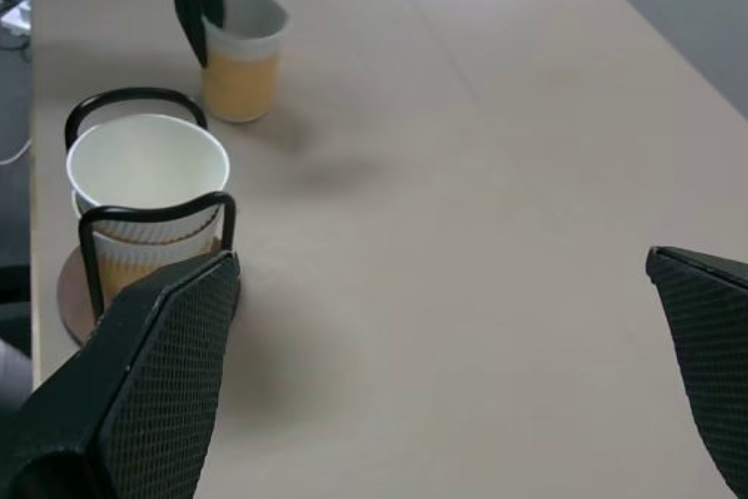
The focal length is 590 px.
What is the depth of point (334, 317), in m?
0.388
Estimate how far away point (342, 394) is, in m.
0.355
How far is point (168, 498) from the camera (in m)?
0.070
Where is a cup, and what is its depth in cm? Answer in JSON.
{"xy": [242, 69], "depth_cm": 42.9}
